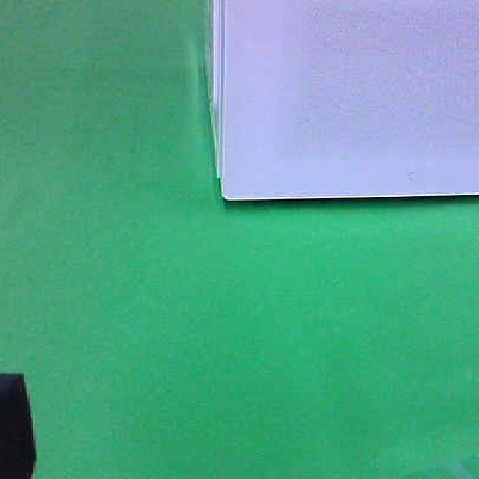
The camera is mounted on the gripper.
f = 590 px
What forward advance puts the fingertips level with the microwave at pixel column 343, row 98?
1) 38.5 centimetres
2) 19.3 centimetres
1) 38.5 centimetres
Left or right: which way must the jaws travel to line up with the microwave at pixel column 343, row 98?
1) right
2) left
1) right
